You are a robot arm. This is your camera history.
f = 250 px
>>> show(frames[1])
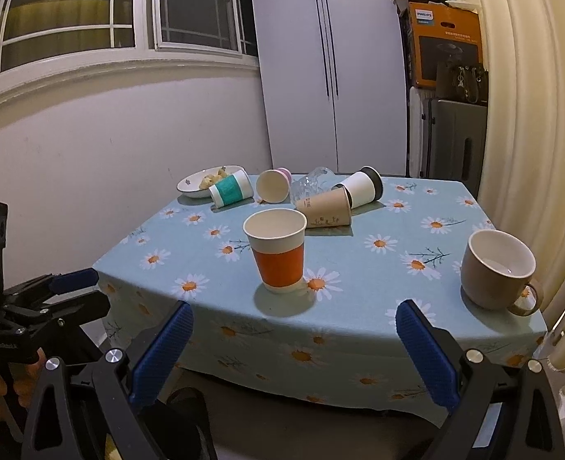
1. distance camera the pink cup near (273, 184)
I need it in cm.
roughly 55.1 cm
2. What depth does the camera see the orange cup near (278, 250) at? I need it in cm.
roughly 27.9 cm
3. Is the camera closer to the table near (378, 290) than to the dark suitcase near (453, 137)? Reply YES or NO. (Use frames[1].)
YES
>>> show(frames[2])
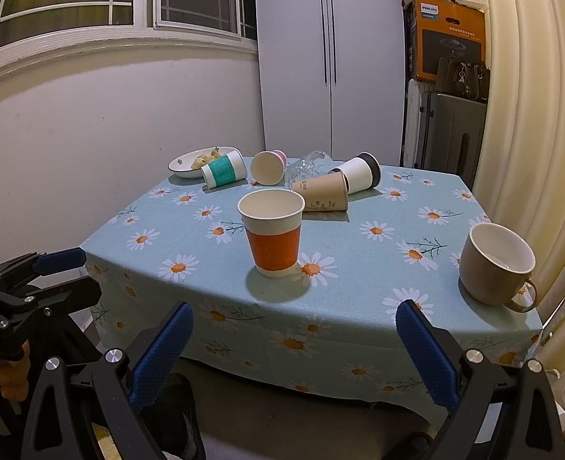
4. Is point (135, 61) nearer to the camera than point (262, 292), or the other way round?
point (262, 292)
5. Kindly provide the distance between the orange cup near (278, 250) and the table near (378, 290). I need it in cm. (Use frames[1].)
roughly 13.8 cm
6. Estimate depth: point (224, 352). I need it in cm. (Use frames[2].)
roughly 38.0 cm
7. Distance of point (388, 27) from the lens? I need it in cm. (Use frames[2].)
roughly 111.7 cm
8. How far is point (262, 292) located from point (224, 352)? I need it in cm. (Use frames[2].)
roughly 17.6 cm
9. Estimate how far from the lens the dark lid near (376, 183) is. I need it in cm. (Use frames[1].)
roughly 47.2 cm
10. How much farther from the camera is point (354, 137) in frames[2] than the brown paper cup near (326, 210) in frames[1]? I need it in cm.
120.4 cm
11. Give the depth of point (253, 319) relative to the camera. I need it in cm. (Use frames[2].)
roughly 29.0 cm
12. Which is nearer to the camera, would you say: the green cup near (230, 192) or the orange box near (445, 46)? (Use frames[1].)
the green cup
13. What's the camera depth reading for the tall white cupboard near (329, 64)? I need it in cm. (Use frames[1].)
roughly 140.5 cm
